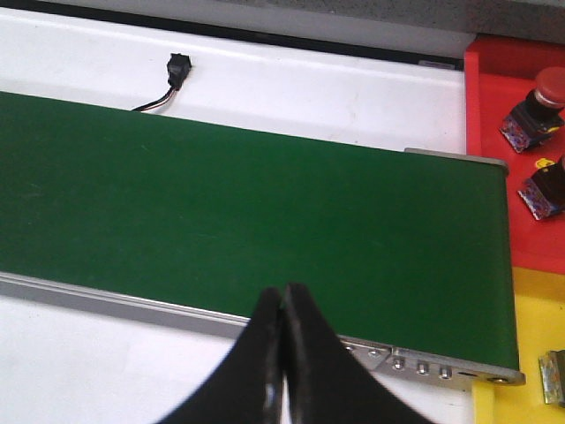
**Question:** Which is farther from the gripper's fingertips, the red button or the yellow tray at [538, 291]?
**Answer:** red button

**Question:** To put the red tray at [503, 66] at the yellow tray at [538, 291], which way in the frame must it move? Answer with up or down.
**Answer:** down

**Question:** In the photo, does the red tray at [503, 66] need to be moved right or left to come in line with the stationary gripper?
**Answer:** left

